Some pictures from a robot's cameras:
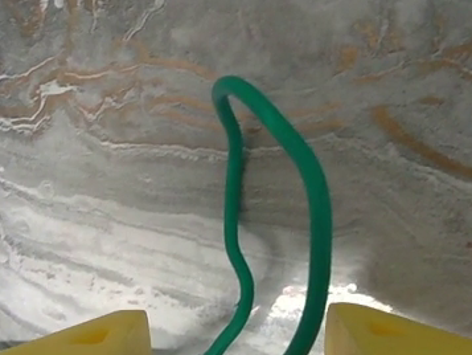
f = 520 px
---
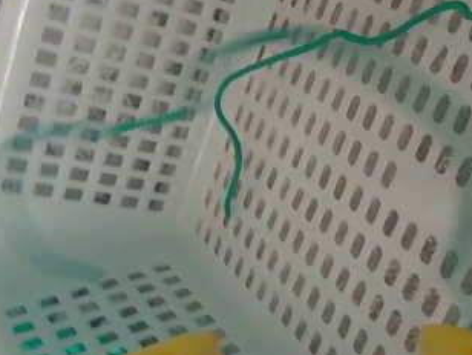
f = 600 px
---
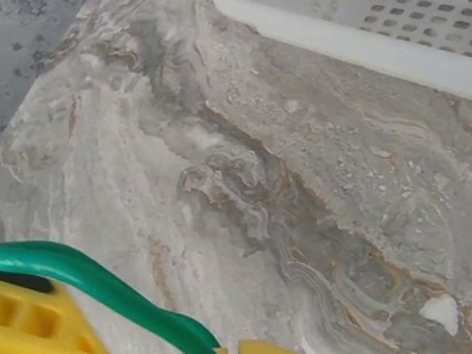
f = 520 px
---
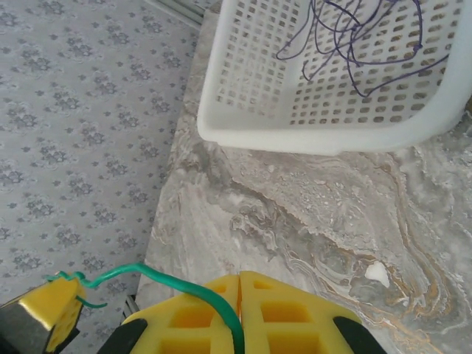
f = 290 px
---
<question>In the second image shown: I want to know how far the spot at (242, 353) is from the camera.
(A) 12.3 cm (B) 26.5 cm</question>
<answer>(B)</answer>
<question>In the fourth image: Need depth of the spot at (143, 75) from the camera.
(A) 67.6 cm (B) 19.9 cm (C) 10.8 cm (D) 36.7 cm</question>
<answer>(A)</answer>
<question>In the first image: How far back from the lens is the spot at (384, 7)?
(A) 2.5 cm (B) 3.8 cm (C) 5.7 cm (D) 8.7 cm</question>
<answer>(D)</answer>
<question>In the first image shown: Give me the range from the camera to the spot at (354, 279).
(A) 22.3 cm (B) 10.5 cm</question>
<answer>(B)</answer>
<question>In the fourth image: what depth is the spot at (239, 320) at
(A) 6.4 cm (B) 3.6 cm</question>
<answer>(A)</answer>
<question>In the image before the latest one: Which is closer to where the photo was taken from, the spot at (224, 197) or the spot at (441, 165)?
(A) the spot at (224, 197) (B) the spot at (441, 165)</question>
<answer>(B)</answer>
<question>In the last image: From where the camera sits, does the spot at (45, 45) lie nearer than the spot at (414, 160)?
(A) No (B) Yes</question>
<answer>(A)</answer>
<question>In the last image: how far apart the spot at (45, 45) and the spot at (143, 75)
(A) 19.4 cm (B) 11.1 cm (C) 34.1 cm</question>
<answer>(A)</answer>
